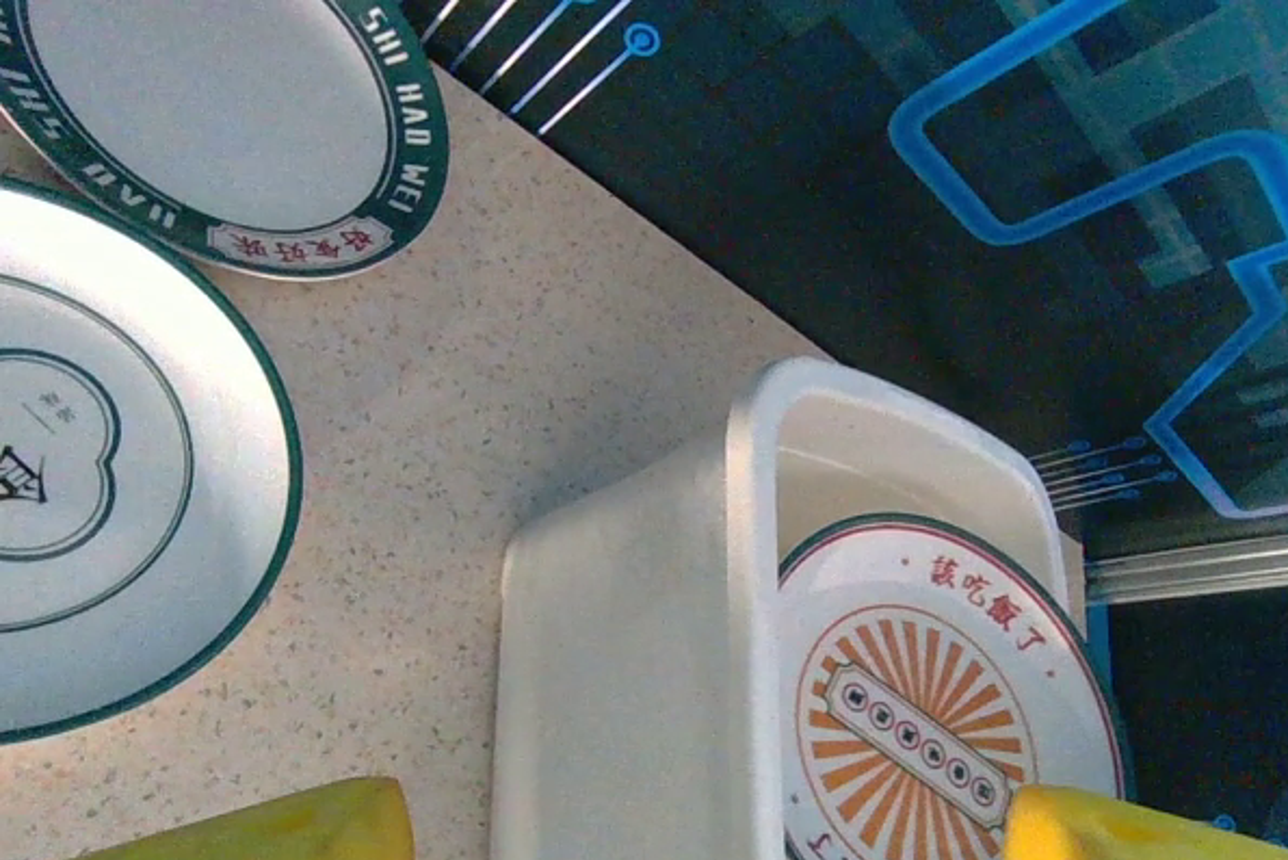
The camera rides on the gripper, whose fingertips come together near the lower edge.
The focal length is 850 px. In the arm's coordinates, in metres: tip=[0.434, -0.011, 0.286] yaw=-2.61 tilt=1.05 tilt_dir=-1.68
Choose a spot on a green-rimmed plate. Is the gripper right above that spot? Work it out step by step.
Green-rimmed plate: at (152, 464)
Spot straight below the gripper: (117, 790)
Offset right in the picture ≈ -0.010 m (measured in the arm's xy plane; from this camera angle, the point appears right of the landing spot)
Offset up in the picture ≈ 0.111 m
Picture right, in the arm's axes = (cos(yaw), sin(yaw)) = (cos(-2.61), sin(-2.61)) = (-0.862, -0.507)
Picture up, in the arm's axes = (-sin(yaw), cos(yaw)) = (0.507, -0.862)
Move = offset right · picture right + offset up · picture up = -0.010 · (-0.862, -0.507) + 0.111 · (0.507, -0.862) = (0.065, -0.091) m
Target = tip + move = (0.434, -0.011) + (0.065, -0.091) = (0.499, -0.102) m
Length of the move = √(0.065² + (-0.091)²) = 0.112 m
Lined up (within 0.02 m)? 0.112 ≥ 0.02, so no
